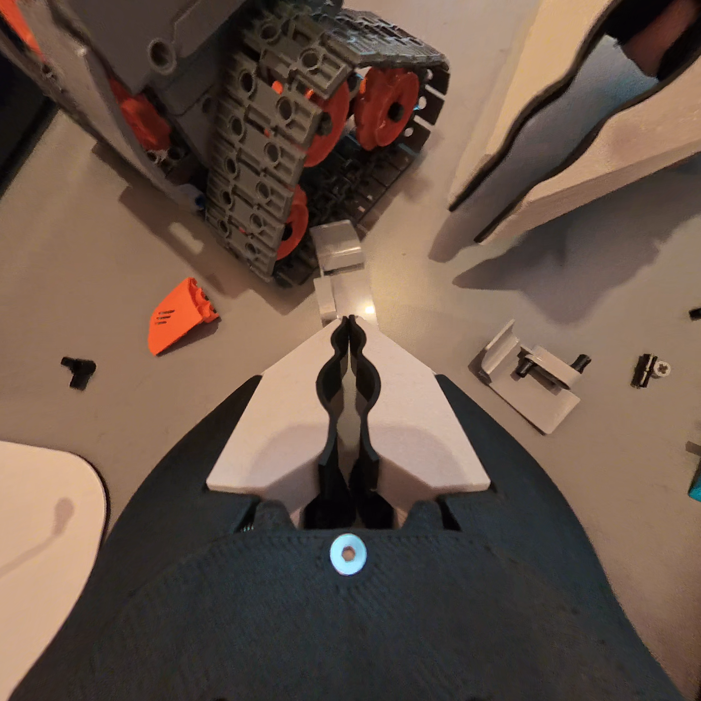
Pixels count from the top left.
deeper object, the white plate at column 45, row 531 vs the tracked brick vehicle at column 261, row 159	the white plate
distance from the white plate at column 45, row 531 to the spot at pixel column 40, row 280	0.132 m
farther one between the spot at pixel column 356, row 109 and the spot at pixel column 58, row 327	the spot at pixel column 58, row 327
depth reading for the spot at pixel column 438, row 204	0.162 m
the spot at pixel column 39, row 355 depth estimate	0.160 m
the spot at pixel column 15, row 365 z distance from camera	0.160 m
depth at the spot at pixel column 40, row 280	0.165 m
